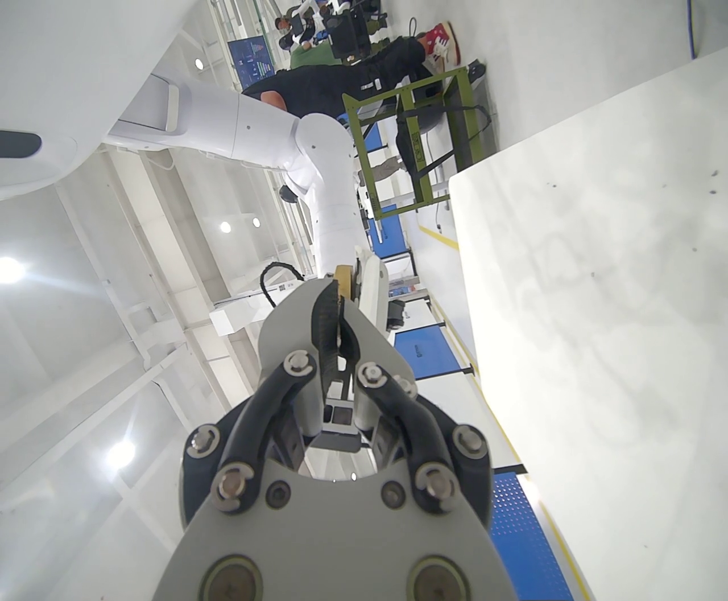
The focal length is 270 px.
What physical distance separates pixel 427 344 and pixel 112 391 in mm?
4024

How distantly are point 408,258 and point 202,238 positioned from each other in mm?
4262

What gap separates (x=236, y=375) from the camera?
159.09 inches

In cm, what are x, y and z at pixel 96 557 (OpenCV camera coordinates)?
(-213.9, 219.5, 204.0)

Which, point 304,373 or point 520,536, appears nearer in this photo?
point 304,373

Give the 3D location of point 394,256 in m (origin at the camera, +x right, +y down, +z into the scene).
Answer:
(1.161, -1.080, 6.293)

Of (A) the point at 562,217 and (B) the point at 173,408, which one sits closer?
(A) the point at 562,217

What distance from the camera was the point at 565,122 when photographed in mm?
224

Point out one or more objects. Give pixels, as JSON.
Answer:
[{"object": "lock", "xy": [344, 280]}]

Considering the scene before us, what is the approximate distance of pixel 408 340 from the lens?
454.7 cm

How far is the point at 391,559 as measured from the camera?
50 mm

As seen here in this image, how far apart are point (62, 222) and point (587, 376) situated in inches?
149.95

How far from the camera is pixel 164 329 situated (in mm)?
3312

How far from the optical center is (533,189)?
0.299m

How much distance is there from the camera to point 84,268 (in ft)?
8.467

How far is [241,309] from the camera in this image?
3.935 meters

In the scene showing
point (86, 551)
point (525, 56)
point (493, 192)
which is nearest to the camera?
point (493, 192)

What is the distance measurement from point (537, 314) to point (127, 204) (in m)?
4.252
